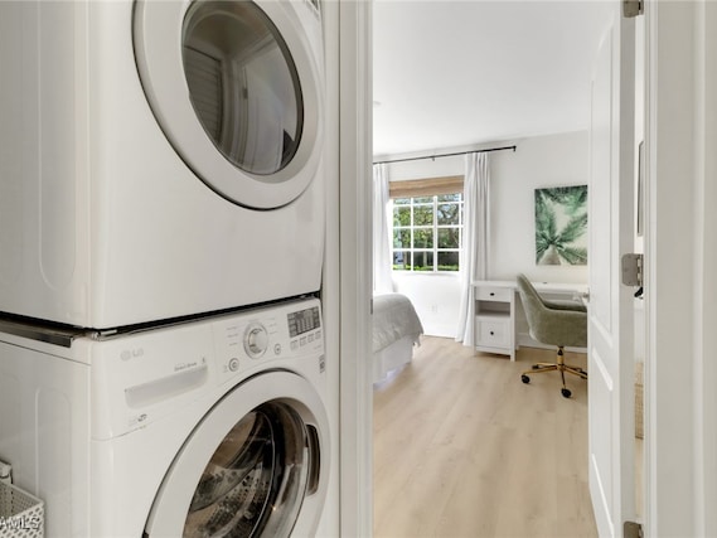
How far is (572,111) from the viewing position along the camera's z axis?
362 centimetres

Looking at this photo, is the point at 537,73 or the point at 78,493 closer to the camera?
the point at 78,493

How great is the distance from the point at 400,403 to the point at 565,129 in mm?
3326

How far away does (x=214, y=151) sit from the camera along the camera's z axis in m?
0.72

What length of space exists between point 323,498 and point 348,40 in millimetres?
1335

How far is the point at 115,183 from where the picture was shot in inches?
22.9

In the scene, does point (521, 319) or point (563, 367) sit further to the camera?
point (521, 319)

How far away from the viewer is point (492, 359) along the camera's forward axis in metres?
4.06

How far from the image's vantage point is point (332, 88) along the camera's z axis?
123 centimetres

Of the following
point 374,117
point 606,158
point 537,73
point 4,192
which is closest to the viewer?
point 4,192

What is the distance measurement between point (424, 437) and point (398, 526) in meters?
0.78

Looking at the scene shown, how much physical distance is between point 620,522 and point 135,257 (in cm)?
142

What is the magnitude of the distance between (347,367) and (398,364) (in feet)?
7.78

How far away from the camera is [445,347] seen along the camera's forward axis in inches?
178

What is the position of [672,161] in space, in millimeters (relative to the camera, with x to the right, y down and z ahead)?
(721, -246, 910)

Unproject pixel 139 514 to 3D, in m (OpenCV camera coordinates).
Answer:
(-0.34, 0.38, 0.60)

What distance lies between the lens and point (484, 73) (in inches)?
110

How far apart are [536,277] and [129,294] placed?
449 cm

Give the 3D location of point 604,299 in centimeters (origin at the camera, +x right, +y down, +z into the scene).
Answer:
(86, 11, 138)

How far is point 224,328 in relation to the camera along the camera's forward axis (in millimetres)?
764

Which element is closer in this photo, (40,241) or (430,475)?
(40,241)

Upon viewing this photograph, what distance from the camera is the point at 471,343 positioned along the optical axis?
14.4 ft

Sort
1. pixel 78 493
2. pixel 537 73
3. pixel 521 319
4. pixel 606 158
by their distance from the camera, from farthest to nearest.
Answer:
pixel 521 319 → pixel 537 73 → pixel 606 158 → pixel 78 493
